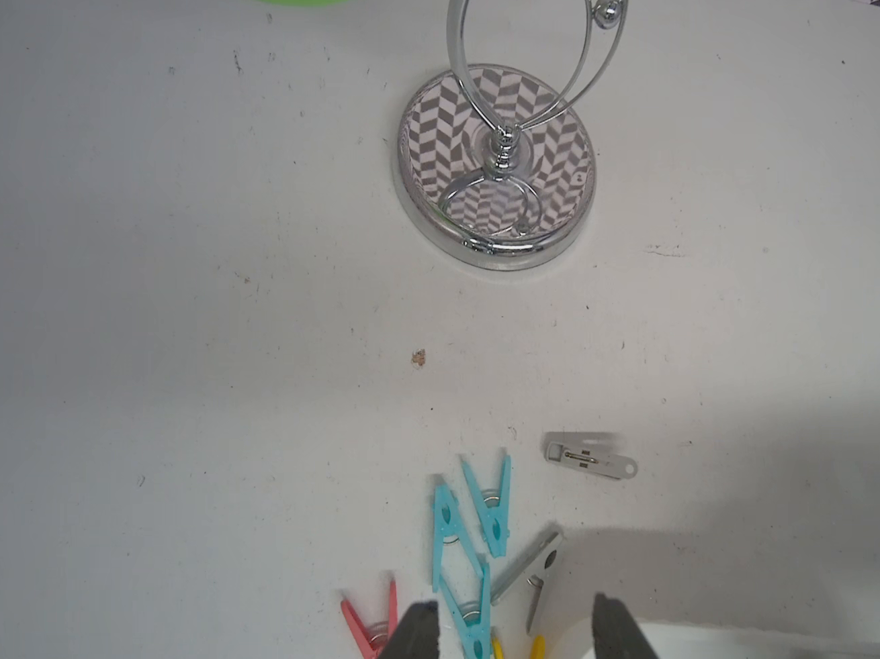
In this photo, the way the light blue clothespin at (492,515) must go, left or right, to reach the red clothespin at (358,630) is left.
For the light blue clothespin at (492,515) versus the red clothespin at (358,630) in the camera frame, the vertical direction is up.
